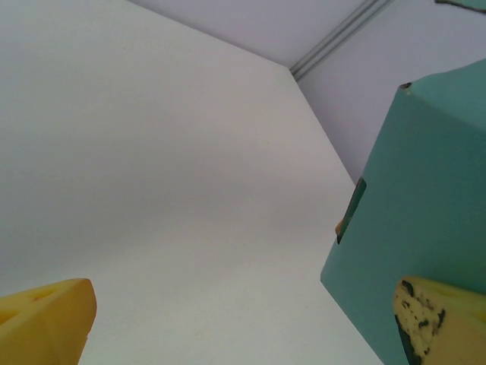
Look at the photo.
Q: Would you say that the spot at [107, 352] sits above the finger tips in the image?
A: No.
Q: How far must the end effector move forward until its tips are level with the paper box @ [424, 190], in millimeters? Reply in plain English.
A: The along-axis distance from the fingertips to the paper box @ [424, 190] works out to 10 mm.
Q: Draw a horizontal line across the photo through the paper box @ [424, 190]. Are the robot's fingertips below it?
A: Yes.
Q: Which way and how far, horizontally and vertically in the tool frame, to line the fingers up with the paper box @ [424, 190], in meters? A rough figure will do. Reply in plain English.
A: To center the paper box @ [424, 190] on the tool axis, the gripper moves 0.05 m right and 0.03 m up.
